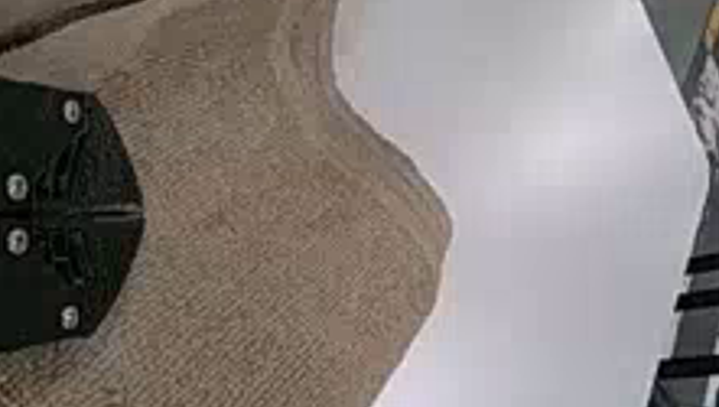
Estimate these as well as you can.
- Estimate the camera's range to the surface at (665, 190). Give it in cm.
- 61.9 cm.
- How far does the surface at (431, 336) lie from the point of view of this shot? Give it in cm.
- 34.3 cm.
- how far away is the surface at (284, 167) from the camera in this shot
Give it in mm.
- 242 mm.
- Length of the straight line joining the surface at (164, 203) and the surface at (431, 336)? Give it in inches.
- 6.9 in.
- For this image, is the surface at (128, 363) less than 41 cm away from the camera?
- Yes.
